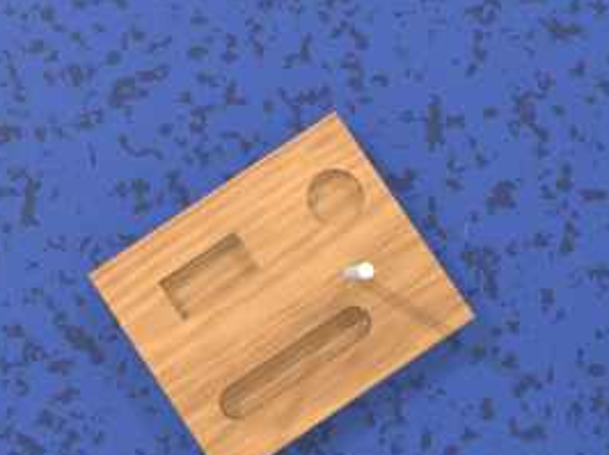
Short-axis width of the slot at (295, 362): 12 mm
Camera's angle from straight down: 4 degrees
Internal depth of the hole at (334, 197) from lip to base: 5 mm
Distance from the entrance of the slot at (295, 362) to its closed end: 7 mm
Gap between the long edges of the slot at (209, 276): 15 mm
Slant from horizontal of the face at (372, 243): 0 degrees
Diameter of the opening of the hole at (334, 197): 19 mm
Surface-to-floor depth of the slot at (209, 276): 6 mm
